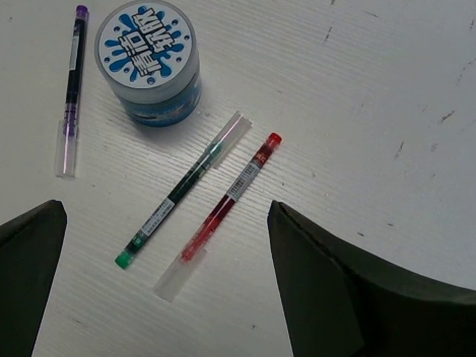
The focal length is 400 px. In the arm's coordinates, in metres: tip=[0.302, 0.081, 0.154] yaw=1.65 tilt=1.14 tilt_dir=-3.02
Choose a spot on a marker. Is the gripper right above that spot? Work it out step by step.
Marker: pixel (173, 280)
Where the gripper would land: (189, 238)
Error right in the picture ≈ -0.011 m
Error up in the picture ≈ -0.029 m
Picture right, in the arm's axes = (cos(yaw), sin(yaw)) = (cos(1.65), sin(1.65)) = (-0.079, 0.997)
Picture up, in the arm's axes = (-sin(yaw), cos(yaw)) = (-0.997, -0.079)
Move = error right * picture right + error up * picture up = -0.011 * (-0.079, 0.997) + (-0.029) * (-0.997, -0.079) = (0.030, -0.009) m
Target = tip + move = (0.302, 0.081) + (0.030, -0.009) = (0.332, 0.072) m
Distance to move = sqrt(0.030^2 + (-0.009)^2) = 0.031 m
Lined up (within 0.02 m)? 0.031 >= 0.02, so no
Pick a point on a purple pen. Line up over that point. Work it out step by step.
Purple pen: pixel (68, 126)
Where the gripper would land: (189, 238)
Error right in the picture ≈ -0.092 m
Error up in the picture ≈ 0.084 m
Picture right, in the arm's axes = (cos(yaw), sin(yaw)) = (cos(1.65), sin(1.65)) = (-0.079, 0.997)
Picture up, in the arm's axes = (-sin(yaw), cos(yaw)) = (-0.997, -0.079)
Move = error right * picture right + error up * picture up = -0.092 * (-0.079, 0.997) + 0.084 * (-0.997, -0.079) = (-0.076, -0.098) m
Target = tip + move = (0.302, 0.081) + (-0.076, -0.098) = (0.226, -0.017) m
Distance to move = sqrt((-0.076)^2 + (-0.098)^2) = 0.124 m
Lined up before moving (within 0.02 m)? 0.124 >= 0.02, so no
